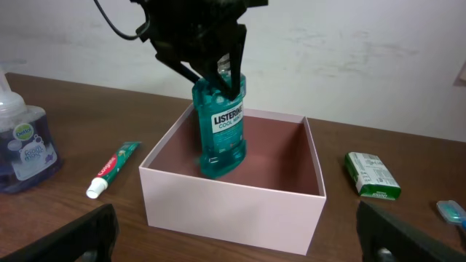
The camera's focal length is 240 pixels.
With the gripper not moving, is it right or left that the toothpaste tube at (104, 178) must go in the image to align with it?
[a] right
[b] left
a
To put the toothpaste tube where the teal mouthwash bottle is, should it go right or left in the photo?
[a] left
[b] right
b
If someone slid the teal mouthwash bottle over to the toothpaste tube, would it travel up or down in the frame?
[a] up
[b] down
b
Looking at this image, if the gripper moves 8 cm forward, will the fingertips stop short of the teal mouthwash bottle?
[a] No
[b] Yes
b
